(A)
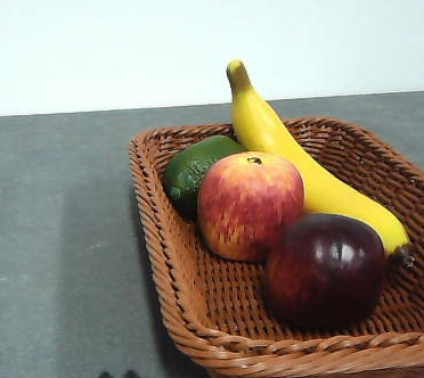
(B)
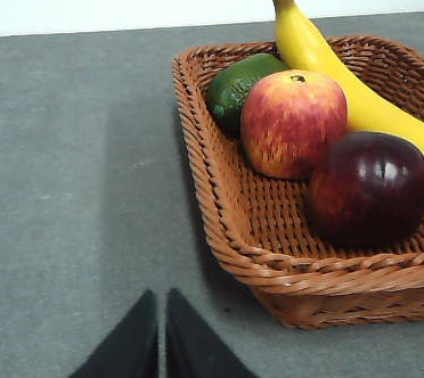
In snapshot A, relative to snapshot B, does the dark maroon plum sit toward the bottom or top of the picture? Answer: bottom
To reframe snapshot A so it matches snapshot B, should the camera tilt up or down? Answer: down
